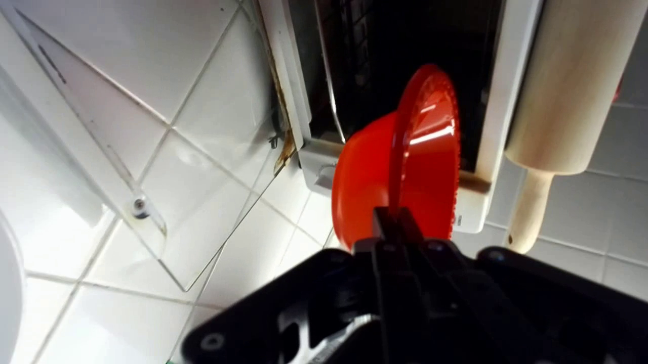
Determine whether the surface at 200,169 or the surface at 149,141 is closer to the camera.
The surface at 149,141.

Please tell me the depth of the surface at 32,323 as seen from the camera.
207 millimeters.

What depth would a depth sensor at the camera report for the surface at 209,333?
88 millimeters.

